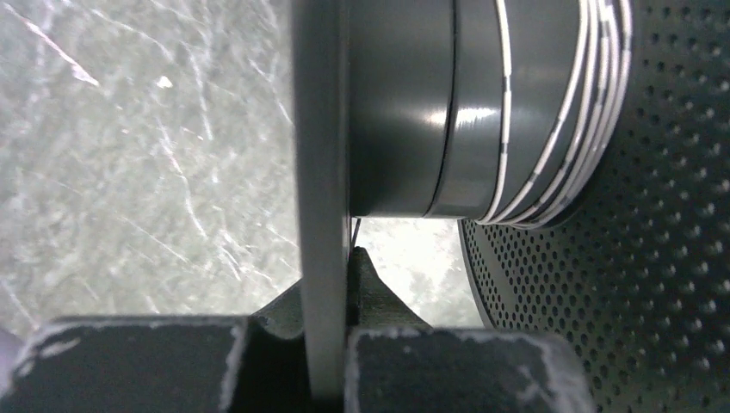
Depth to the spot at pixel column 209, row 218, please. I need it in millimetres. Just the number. 388
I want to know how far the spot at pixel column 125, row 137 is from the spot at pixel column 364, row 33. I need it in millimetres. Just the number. 380
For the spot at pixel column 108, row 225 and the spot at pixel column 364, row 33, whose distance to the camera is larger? spot at pixel column 108, row 225
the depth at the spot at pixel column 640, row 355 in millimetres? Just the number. 77
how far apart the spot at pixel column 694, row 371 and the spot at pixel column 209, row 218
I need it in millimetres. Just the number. 391
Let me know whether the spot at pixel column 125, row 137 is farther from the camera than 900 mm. nope
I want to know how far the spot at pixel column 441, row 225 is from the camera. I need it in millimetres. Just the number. 396
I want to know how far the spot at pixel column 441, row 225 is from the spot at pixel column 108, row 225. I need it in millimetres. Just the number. 351
